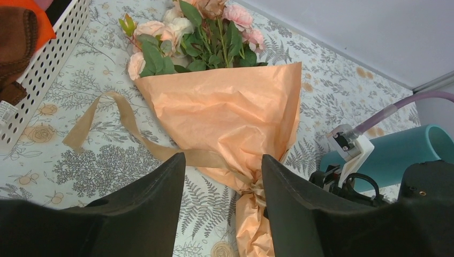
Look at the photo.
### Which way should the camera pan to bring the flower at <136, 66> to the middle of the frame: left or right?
left

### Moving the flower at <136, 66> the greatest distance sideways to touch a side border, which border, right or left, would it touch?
right

